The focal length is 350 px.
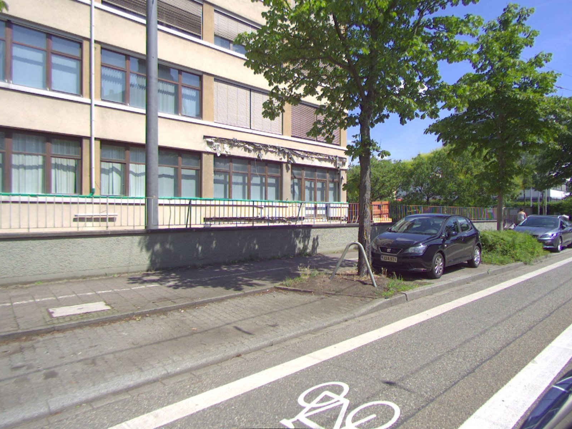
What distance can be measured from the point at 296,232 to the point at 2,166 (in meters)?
12.1

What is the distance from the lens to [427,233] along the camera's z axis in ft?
27.7

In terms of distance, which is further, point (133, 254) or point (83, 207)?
point (83, 207)

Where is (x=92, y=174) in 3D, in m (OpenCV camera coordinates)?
(-8.55, -1.70, 15.43)

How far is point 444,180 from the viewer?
36.7 metres

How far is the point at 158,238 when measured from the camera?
8.43m

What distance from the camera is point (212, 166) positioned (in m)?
19.6

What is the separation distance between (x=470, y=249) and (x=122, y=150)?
15240 millimetres

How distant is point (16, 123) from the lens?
13.7 metres

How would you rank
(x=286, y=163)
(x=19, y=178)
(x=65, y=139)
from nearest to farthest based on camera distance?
1. (x=19, y=178)
2. (x=65, y=139)
3. (x=286, y=163)

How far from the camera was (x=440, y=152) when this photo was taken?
3564cm

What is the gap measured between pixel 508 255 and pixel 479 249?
59.2 inches

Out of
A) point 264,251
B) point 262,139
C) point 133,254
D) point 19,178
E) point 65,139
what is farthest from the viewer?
point 262,139

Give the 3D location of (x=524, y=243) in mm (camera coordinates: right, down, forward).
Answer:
(7787, 899, 11803)

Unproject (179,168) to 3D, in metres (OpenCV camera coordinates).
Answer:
(-5.62, -2.32, 18.52)

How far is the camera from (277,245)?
1091 cm

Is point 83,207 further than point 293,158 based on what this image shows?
No

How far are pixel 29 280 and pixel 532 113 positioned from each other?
14.5m

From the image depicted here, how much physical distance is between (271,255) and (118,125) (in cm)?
1052

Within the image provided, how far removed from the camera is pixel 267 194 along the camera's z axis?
22.9 m

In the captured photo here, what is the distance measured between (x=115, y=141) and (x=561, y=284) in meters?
17.0

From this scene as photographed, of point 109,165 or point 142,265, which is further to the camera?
point 109,165

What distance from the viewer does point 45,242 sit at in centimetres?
692
